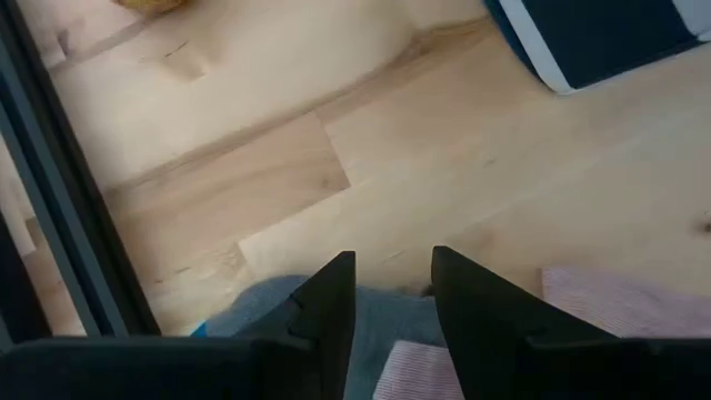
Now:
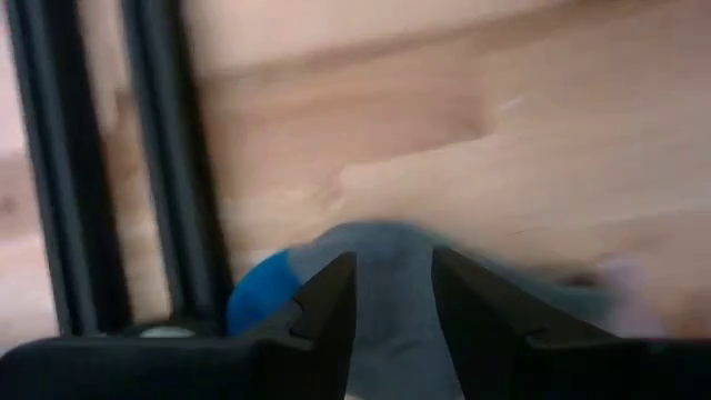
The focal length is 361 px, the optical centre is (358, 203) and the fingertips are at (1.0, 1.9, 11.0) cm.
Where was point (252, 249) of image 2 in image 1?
[181, 327]
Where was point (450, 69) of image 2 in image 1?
[303, 141]
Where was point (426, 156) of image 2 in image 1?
[302, 214]
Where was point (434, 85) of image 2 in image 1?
[294, 156]
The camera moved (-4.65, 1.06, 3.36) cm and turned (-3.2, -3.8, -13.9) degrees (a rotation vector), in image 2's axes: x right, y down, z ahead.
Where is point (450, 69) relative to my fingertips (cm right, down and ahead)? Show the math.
Same point in image 1: (303, 141)
Lens distortion: small
Without the rotation = (303, 141) rotated by (3.2, 3.8, 13.9) degrees = (346, 112)
Shift in x = 346 − 450 = -104 px
Pixels from centre = 346 − 358 = -12 px
Depth = (focal length × move right − pixels from centre × move ahead) / shift = (361 × (-4.65) − (-12) × 3.36) / (-104) = (-1678.65 − (-40.32)) / (-104) = -1638.33 / (-104) = 15.8 cm
Right of the camera = (x − centre x) × depth / focal length = (450 − 358) × 15.8 / 361 = 4.0 cm
Down from the camera = (y − centre y) × depth / focal length = (69 − 203) × 15.8 / 361 = -5.9 cm
Offset = (right, down, depth) − fingertips = (4.0, -5.9, 15.8) − (1.0, 1.9, 11.0) = (3.0, -7.8, 4.8) cm
Would the fingertips close on that exact spot? no
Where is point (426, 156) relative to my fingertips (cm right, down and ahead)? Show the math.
Same point in image 1: (302, 214)
Lens distortion: small
Without the rotation = (302, 214) rotated by (3.2, 3.8, 13.9) degrees = (327, 183)
Shift in x = 327 − 426 = -99 px
Pixels from centre = 327 − 358 = -31 px
Depth = (focal length × move right − pixels from centre × move ahead) / shift = (361 × (-4.65) − (-31) × 3.36) / (-99) = (-1678.65 − (-104.16)) / (-99) = -1574.49 / (-99) = 15.9 cm
Right of the camera = (x − centre x) × depth / focal length = (426 − 358) × 15.9 / 361 = 3.0 cm
Down from the camera = (y − centre y) × depth / focal length = (156 − 203) × 15.9 / 361 = -2.1 cm
Offset = (right, down, depth) − fingertips = (3.0, -2.1, 15.9) − (1.0, 1.9, 11.0) = (2.0, -4.0, 4.9) cm
Would the fingertips close on that exact spot? no
